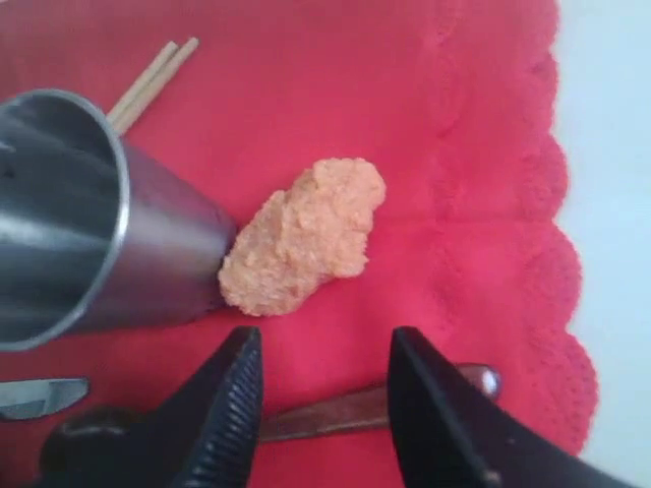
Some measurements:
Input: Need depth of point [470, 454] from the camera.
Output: 6.8 centimetres
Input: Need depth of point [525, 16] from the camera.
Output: 18.8 centimetres
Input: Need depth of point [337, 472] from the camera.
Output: 17.9 centimetres
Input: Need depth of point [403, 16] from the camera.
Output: 20.3 centimetres
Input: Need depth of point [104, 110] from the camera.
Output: 24.8 centimetres
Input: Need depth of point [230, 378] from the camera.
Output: 9.0 centimetres
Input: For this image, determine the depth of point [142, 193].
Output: 14.3 centimetres
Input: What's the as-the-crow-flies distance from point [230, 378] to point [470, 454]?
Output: 4.3 centimetres
